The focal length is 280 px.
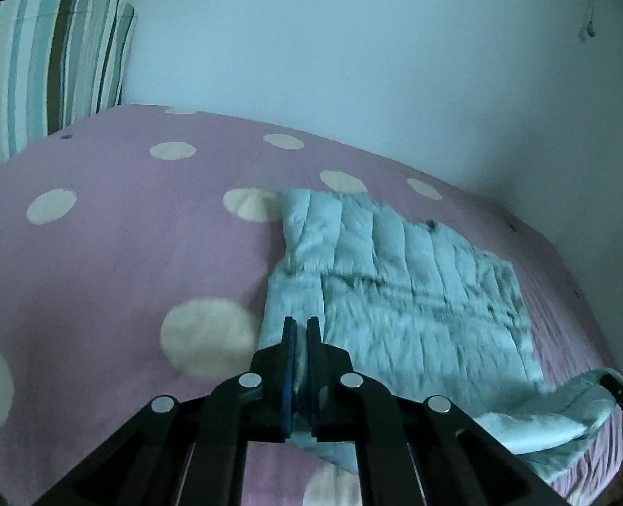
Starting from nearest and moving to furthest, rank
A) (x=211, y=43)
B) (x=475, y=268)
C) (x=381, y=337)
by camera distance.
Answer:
(x=381, y=337) → (x=475, y=268) → (x=211, y=43)

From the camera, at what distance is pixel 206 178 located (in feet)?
1.483

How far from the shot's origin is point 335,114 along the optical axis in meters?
0.781

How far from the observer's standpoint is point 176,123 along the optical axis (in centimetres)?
64.9

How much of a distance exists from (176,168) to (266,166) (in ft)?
0.590

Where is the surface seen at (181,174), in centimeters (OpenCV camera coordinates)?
(-23.0, -14.1, 44.6)

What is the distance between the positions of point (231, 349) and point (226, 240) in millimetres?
160

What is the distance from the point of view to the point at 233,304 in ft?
0.903

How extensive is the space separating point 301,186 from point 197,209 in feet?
0.674

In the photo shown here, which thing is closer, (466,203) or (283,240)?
(283,240)

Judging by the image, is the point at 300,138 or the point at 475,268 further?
the point at 300,138

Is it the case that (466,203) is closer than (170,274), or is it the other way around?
(170,274)

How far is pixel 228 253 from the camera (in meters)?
0.333

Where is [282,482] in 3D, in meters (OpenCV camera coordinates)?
(-0.020, 0.174, 0.158)

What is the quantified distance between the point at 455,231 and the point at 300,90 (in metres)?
0.591

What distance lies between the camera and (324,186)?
1.767 ft

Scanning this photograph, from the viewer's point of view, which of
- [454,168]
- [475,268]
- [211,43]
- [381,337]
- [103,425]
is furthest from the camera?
[454,168]

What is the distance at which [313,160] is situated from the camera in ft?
2.093

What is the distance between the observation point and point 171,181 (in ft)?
1.385

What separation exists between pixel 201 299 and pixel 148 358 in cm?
8.7

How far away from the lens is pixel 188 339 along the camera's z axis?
0.754 feet

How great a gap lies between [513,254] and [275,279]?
640mm

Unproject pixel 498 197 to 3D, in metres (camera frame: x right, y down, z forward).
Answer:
(0.702, -0.213, 0.866)
